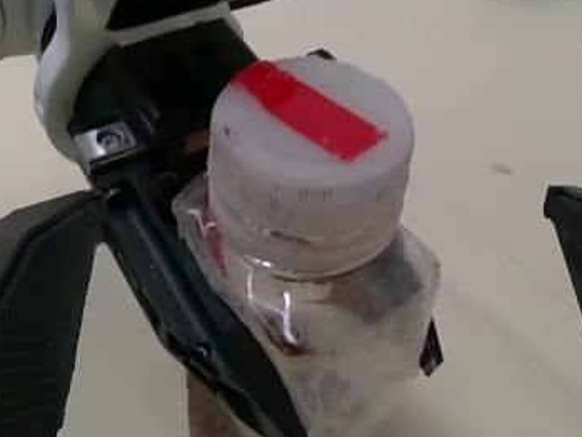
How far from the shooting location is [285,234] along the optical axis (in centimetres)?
12.2

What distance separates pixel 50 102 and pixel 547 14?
0.500 meters

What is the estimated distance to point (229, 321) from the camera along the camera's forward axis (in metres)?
0.140

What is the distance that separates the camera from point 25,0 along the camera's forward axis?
0.702 ft

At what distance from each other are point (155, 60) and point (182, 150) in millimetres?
26

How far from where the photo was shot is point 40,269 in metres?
0.077

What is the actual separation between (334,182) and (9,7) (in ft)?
0.519

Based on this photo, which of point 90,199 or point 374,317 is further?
point 374,317

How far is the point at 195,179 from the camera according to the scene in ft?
0.523

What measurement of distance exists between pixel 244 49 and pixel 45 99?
59 mm

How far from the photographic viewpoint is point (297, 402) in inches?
5.45

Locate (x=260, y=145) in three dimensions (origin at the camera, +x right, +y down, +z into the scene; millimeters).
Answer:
(-6, -13, 118)

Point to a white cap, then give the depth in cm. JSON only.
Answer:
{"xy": [309, 154], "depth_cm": 11.7}

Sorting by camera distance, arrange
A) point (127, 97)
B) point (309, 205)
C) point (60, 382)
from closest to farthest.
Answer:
point (60, 382)
point (309, 205)
point (127, 97)

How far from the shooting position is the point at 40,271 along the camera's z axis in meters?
0.077

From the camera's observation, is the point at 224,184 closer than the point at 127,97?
Yes

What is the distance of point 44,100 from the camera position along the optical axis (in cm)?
18.2

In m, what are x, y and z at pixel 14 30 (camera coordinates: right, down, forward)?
(-0.098, -0.066, 0.222)
